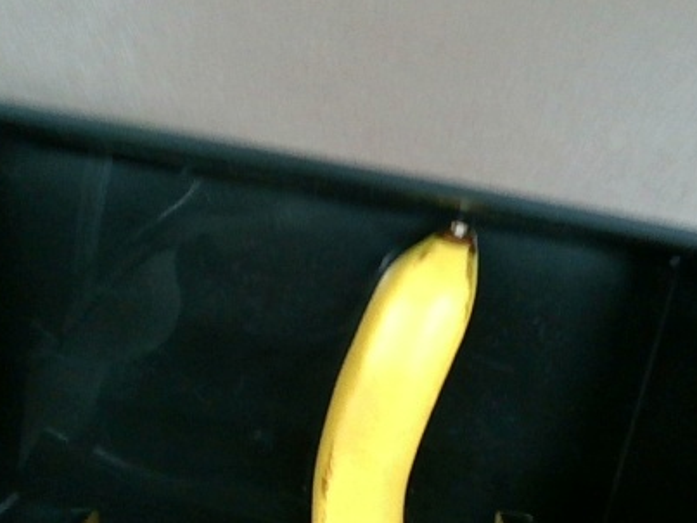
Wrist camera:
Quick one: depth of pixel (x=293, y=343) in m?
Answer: 0.275 meters
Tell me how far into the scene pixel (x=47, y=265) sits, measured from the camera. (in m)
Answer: 0.274 meters
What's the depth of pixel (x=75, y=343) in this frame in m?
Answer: 0.278 meters
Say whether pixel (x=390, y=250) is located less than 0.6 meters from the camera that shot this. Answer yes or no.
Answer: yes
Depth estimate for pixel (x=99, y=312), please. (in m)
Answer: 0.276 meters
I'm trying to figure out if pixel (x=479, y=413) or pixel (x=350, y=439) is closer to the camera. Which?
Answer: pixel (x=350, y=439)
